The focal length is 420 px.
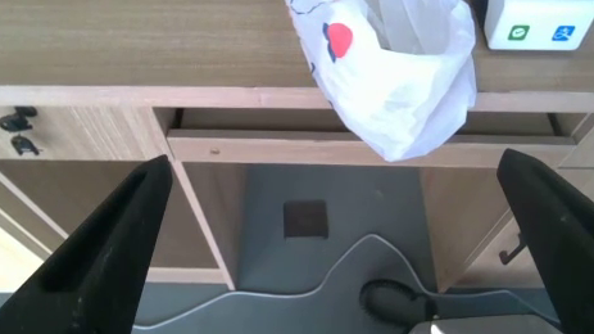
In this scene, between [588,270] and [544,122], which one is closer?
[588,270]

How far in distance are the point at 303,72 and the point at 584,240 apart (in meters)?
0.395

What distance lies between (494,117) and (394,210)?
0.666 metres

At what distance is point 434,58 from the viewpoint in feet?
1.132

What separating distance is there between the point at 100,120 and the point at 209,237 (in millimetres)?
367

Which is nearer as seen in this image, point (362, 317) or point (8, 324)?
point (8, 324)

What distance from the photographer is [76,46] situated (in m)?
0.493

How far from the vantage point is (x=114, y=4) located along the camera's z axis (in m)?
0.538

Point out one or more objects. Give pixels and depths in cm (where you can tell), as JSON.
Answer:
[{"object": "drawer", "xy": [267, 145], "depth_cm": 55.8}, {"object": "white shopping bag", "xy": [388, 35]}]

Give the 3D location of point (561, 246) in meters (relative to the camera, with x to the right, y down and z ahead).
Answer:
(0.062, 0.019, 0.102)

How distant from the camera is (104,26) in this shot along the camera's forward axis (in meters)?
0.514

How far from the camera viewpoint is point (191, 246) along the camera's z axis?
1018 mm

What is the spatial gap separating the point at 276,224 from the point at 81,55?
2.549ft

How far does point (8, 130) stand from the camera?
1.638 ft

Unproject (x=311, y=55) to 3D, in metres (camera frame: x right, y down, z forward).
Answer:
(0.012, -0.095, 0.381)

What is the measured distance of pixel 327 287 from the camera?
108.6 centimetres

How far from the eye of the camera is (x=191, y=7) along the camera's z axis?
534 mm
